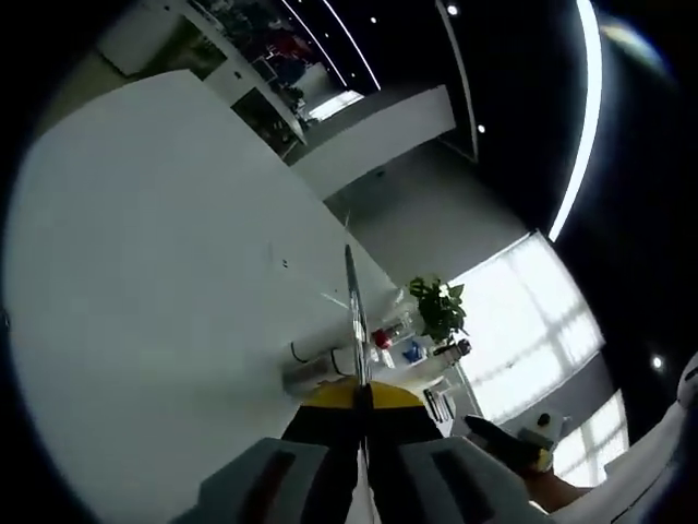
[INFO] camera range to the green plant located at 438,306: 102.5 centimetres.
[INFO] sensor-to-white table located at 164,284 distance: 16.6 centimetres.
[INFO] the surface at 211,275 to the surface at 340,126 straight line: 258.2 centimetres.
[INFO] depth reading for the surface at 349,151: 235.1 centimetres.
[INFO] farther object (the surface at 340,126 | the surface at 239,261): The surface at 340,126.
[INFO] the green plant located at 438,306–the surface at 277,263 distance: 82.7 centimetres.
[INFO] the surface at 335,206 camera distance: 342.9 centimetres.
